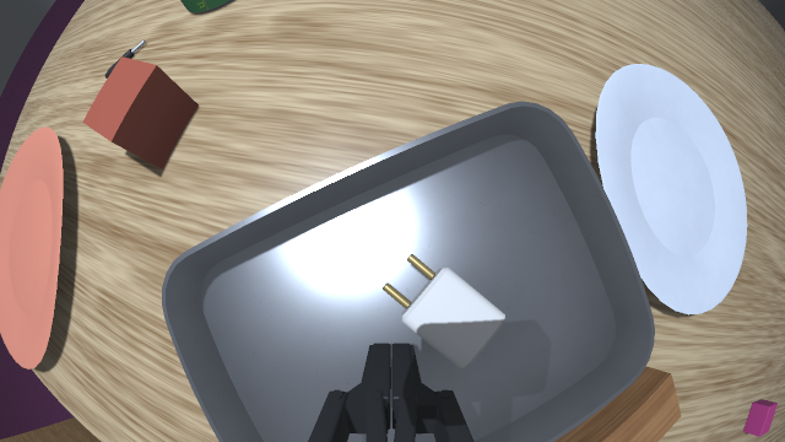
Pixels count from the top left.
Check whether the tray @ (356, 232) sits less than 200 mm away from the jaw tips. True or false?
True
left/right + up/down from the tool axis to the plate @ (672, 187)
Move the gripper 214 mm to the right and 87 mm up.
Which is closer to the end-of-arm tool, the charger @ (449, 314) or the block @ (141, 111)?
It would be the charger.
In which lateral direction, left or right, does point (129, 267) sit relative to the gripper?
I'm going with left.
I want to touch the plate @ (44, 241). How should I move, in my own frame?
Estimate: 352 mm to the left, 42 mm up and 37 mm forward.
